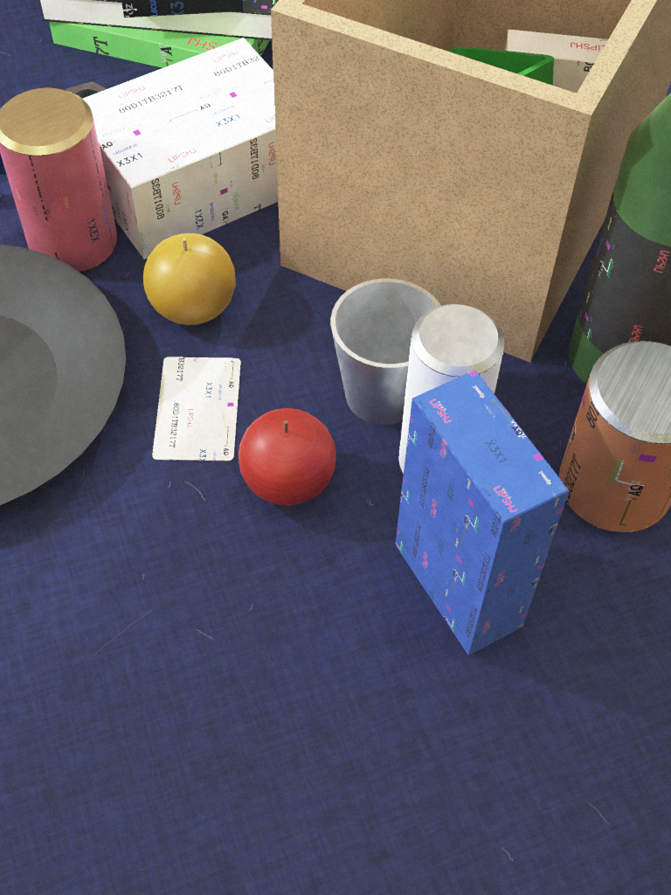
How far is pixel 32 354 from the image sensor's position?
813 millimetres

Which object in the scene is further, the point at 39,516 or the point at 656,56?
the point at 656,56

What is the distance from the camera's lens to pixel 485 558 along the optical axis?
1.982ft

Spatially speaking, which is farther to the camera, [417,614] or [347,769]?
[417,614]

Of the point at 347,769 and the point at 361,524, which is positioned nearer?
the point at 347,769

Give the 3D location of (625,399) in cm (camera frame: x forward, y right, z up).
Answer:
(66.6, 16.6, 2.7)

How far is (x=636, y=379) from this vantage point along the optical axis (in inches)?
26.54

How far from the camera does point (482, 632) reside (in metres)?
0.675

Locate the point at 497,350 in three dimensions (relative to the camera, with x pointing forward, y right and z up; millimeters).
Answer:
(656, 92, 55)

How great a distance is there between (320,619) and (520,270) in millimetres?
259

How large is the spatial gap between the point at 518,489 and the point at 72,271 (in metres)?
0.407

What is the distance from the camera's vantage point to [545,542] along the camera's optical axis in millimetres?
613

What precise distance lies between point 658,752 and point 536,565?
0.448 ft

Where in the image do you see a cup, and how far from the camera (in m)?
(377, 337), 0.793 m

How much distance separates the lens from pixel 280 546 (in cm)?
73.5

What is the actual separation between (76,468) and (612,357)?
351mm

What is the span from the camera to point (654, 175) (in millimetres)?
651

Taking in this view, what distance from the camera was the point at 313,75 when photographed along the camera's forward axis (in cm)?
70.9
